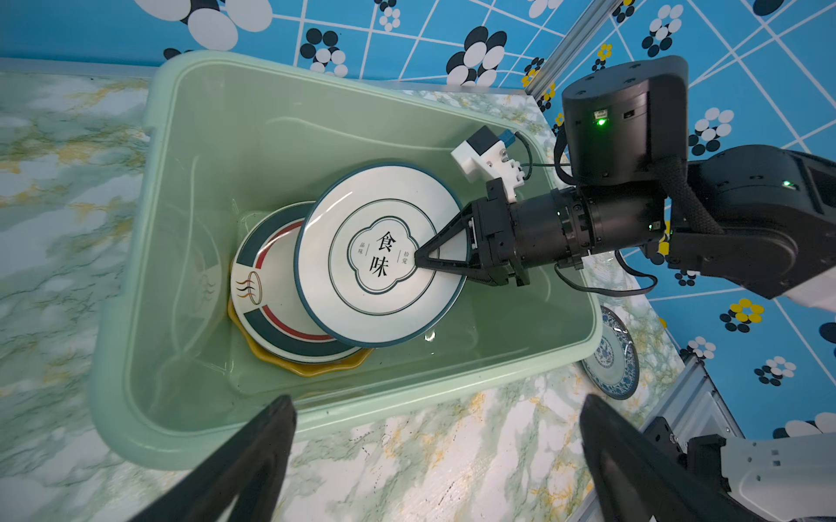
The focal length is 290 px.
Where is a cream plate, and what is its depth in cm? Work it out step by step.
Pixel: (375, 299)
Edge pixels: (373, 166), (384, 346)
Size in pixels = sqrt((384 - 373)^2 + (346 - 166)^2) = 180 px
Actual size ≈ 17.0 cm
Depth = focal length * actual size / size in pixels = 290 * 17.0 / 180 = 27.4 cm
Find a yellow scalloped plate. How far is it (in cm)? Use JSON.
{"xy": [306, 370], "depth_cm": 31.8}
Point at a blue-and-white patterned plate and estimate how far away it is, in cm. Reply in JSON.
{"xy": [611, 366], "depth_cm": 54.0}
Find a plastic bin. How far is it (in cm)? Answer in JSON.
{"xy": [259, 129], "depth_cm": 26.9}
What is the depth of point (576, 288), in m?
0.300
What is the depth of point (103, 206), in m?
0.308
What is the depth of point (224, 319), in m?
0.282
